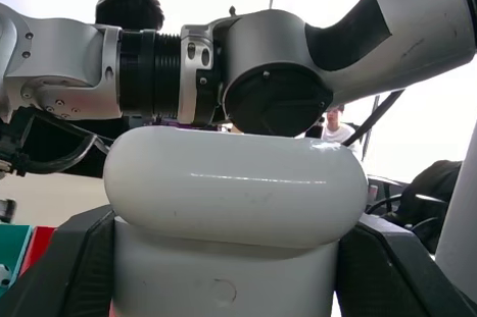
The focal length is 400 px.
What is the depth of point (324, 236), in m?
0.076
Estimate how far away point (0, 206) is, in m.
0.238
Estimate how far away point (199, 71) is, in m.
0.252
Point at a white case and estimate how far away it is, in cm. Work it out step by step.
Pixel: (232, 243)
Endpoints: (116, 235), (336, 254)
Apparent span = sqrt((336 - 116)**2 + (254 - 235)**2) = 221 px
Real span ~ 4.7 cm
Distance = focal length * real span / apparent span = 400 * 4.7 / 221 = 8.5 cm
